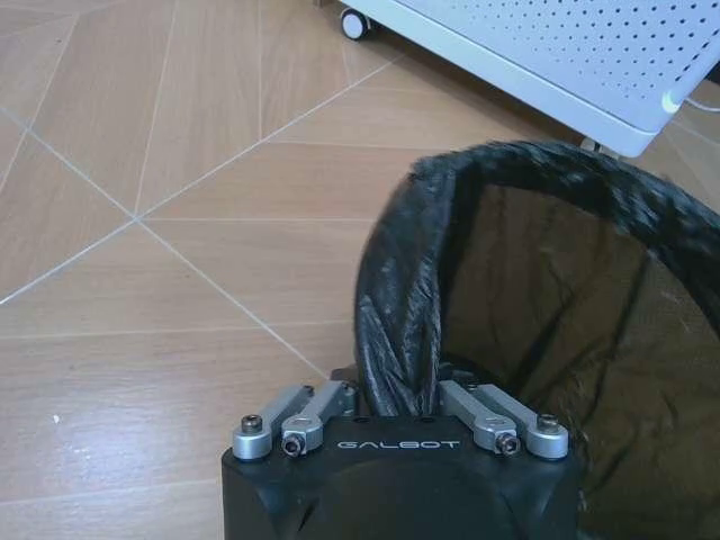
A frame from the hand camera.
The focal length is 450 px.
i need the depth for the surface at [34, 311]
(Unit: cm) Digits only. 41.7
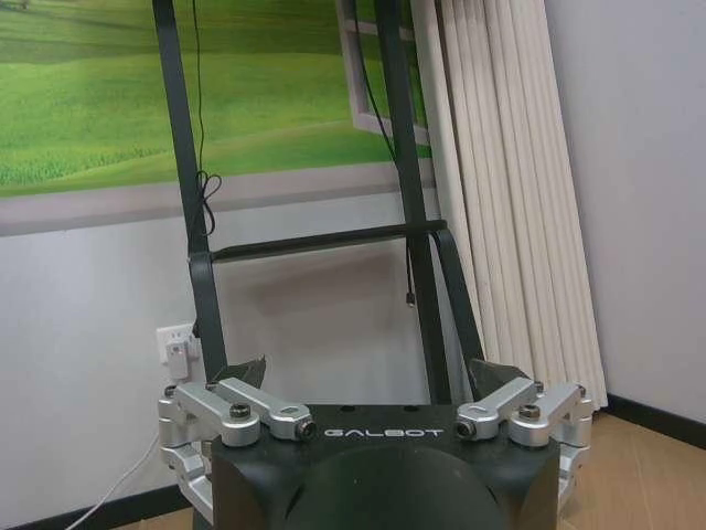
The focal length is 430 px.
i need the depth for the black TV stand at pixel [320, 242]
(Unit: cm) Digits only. 81.1
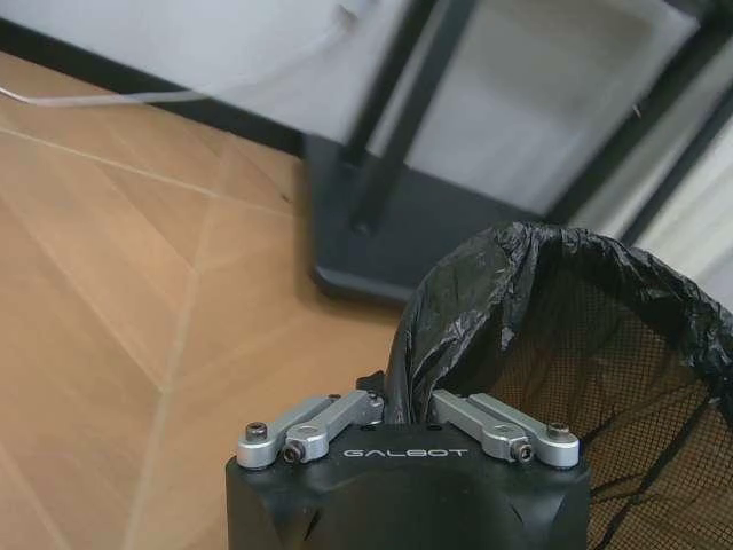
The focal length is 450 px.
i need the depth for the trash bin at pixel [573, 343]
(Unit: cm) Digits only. 25.3
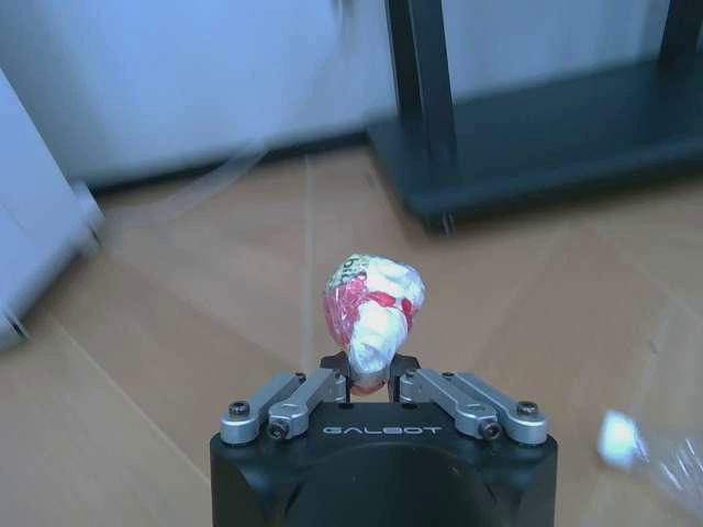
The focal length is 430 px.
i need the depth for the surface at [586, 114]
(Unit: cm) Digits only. 71.5
